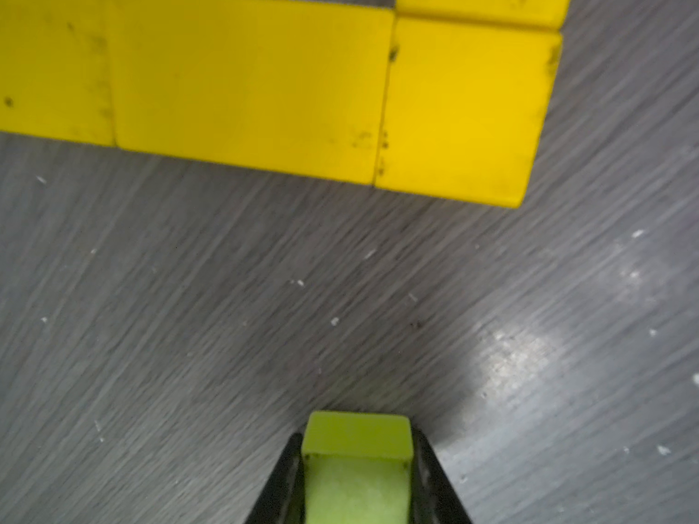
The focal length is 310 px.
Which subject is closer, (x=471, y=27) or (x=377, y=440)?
(x=471, y=27)

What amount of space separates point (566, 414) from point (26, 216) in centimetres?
17.0

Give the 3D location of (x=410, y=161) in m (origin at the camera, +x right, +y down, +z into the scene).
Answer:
(0.013, -0.019, 0.063)

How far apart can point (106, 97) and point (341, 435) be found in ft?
0.314

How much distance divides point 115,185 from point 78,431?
0.091 m

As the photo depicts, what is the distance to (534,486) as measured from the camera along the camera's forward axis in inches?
3.55

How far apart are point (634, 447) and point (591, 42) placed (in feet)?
0.321

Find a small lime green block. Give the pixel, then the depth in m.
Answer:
(358, 438), 0.085 m

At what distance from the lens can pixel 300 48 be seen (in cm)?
6.3

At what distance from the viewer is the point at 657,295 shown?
0.238ft

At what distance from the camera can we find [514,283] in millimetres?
78

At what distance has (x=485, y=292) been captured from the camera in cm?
8.0

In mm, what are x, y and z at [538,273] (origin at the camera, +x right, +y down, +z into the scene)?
(48, 3, 77)

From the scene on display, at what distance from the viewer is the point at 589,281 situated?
2.94 inches

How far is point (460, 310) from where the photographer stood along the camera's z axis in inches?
3.25

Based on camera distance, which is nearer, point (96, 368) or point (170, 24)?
point (170, 24)

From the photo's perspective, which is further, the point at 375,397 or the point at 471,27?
the point at 375,397

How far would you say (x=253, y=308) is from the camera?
3.69 inches
